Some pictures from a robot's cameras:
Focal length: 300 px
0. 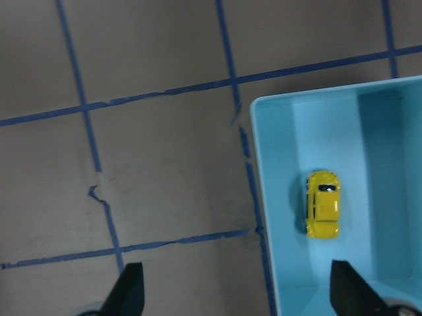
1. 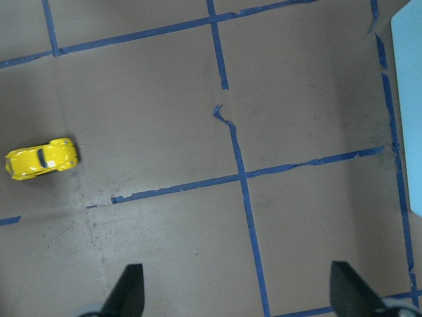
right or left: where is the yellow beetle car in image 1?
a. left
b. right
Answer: a.
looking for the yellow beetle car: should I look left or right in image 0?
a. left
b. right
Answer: b.
